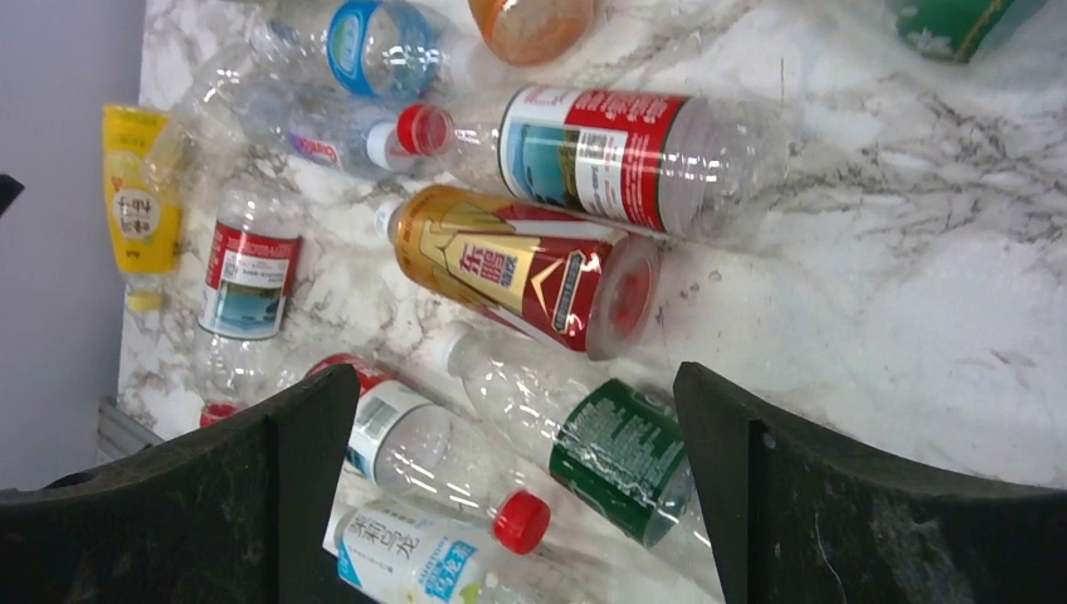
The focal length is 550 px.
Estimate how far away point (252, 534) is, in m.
0.09
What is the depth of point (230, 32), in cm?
54.8
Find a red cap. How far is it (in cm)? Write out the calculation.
Position in the image: (524, 516)
Endpoints: (507, 547), (536, 497)
Size in pixels = √((536 - 507)² + (547 - 497)²) = 58 px
Real size ≈ 3.0 cm
Distance = focal length · real size / size in pixels = 550 · 3.0 / 58 = 28.4 cm
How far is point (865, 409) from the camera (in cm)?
24.4
